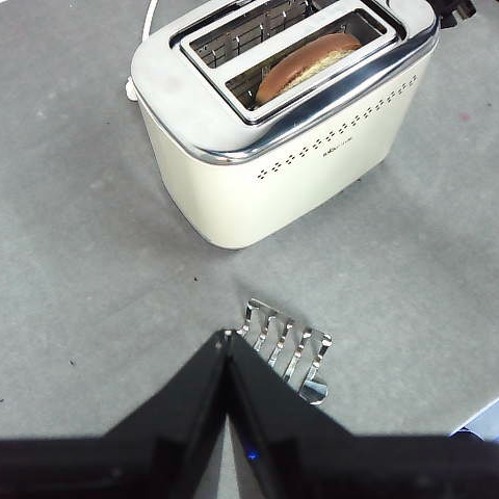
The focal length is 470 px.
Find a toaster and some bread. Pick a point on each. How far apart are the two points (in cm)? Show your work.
Toaster: at (244, 166), depth ≈ 35.3 cm
Bread: at (318, 54), depth ≈ 37.9 cm
Gap across the image ≈ 11.1 cm
Depth gap = 37.9 - 35.3 = 2.6 cm
Distance = sqrt(gap across the image^2 + depth gap^2) = sqrt(11.1^2 + 2.6^2) = 11.4 cm
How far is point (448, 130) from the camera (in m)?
0.564
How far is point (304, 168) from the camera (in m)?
0.410
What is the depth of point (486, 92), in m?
0.585
